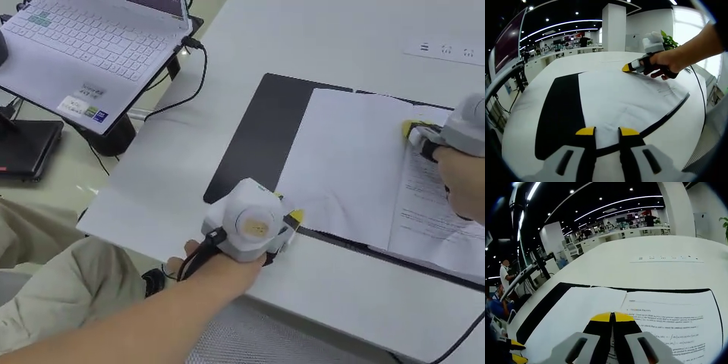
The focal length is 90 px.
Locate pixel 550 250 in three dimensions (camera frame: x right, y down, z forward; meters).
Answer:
(-2.908, -1.205, 3.645)

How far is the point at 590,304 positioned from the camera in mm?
160

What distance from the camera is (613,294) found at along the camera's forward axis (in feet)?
0.535

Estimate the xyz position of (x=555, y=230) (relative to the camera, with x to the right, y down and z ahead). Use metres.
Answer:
(-2.837, -2.331, 3.652)

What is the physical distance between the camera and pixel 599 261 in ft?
1.293

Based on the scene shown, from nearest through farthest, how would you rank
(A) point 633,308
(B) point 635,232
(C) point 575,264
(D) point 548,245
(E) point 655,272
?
(A) point 633,308, (E) point 655,272, (C) point 575,264, (B) point 635,232, (D) point 548,245

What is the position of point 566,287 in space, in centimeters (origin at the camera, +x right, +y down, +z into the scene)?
(-13.5, 4.8, 26.6)

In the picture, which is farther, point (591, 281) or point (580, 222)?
point (580, 222)

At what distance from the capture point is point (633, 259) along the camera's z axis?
0.302m

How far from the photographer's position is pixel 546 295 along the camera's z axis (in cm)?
26.1

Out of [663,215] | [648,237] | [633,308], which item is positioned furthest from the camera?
[663,215]

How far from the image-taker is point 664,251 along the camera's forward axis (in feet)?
0.945

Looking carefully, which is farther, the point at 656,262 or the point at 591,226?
the point at 591,226

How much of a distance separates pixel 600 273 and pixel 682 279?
242 millimetres

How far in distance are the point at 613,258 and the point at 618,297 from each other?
9.88 inches

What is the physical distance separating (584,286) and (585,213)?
5.869 metres

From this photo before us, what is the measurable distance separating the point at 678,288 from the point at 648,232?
4644 millimetres

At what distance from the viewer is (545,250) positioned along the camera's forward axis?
12.647ft

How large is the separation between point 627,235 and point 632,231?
17.4cm

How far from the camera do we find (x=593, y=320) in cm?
8.0

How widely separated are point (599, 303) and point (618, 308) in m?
0.042

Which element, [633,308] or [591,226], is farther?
[591,226]

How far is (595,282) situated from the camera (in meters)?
0.238
